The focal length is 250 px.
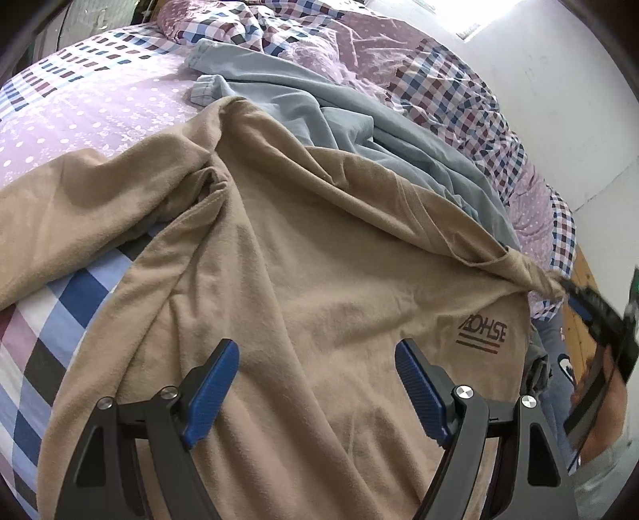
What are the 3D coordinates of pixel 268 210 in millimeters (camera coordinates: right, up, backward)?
(-36, 53, -188)

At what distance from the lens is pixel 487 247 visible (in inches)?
8.78

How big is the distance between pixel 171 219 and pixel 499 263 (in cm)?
30.9

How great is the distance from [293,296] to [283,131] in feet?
0.463

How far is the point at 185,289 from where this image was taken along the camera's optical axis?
4.80 inches

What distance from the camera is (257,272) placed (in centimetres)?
13.9

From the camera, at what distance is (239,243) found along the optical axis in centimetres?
14.0

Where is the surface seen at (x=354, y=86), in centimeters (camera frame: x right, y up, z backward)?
(7.8, 36.8, -36.5)

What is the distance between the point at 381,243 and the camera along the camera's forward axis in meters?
0.225

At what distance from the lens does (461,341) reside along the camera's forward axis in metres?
0.222

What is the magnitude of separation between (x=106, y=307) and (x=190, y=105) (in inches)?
10.04

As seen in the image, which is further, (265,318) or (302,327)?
(302,327)

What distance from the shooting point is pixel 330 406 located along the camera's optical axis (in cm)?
14.2

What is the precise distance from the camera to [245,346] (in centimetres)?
12.0

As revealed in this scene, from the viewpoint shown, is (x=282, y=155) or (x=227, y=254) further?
(x=282, y=155)

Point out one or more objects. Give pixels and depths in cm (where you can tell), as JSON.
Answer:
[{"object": "checked bedcover", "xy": [60, 296]}, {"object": "tan fleece sweatshirt", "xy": [303, 280], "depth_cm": 18.3}]

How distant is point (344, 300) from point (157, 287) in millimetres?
137

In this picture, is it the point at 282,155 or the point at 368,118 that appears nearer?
the point at 282,155
